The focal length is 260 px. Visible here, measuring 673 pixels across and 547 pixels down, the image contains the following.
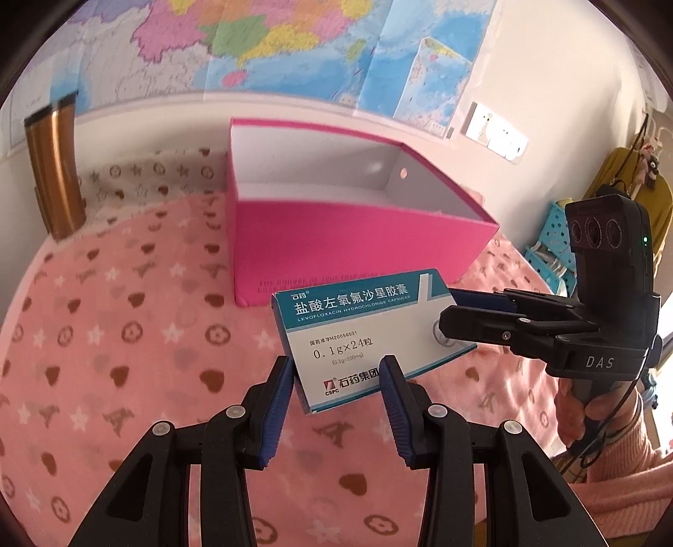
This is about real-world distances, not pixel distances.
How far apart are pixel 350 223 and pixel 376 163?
288mm

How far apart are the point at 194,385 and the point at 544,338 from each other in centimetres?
22.0

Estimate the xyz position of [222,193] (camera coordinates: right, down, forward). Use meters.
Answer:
(-0.172, -0.154, 0.340)

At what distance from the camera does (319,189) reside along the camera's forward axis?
0.40 meters

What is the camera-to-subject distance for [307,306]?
130mm

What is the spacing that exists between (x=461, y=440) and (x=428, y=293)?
0.11 metres

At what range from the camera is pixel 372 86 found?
0.32 m

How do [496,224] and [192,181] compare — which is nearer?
[496,224]

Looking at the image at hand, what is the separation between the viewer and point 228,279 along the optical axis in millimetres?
235

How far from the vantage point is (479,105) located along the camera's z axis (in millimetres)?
370

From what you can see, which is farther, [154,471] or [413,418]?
[413,418]

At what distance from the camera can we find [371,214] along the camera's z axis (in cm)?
18.8

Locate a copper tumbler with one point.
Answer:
[55,168]

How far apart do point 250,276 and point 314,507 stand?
174 millimetres

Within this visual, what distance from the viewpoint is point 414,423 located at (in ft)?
0.24

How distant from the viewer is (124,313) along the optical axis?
0.17 m

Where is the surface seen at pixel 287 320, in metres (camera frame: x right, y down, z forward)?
(-0.025, 0.012, 0.125)

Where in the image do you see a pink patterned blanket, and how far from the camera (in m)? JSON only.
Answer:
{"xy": [126, 337], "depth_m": 0.160}

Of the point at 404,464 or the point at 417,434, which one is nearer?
the point at 417,434

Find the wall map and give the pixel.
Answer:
(295,42)

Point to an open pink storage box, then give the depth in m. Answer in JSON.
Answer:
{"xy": [337, 244], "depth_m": 0.201}
